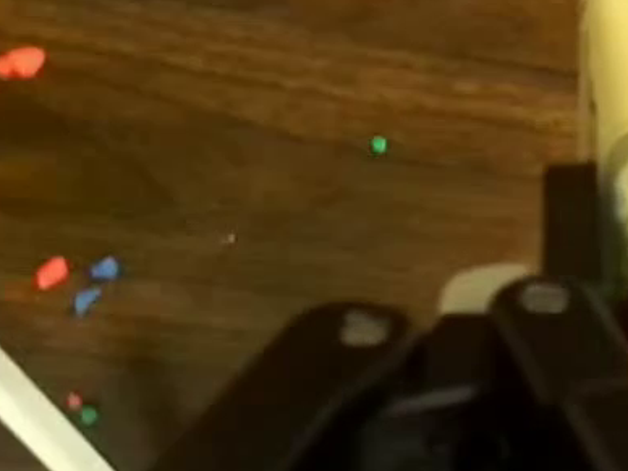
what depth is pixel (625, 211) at 13.8 centimetres
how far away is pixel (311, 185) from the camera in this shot 32.3 centimetres
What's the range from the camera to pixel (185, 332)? 34.3 centimetres
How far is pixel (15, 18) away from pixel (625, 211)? 21.3 centimetres
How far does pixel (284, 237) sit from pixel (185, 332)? 4.0 centimetres
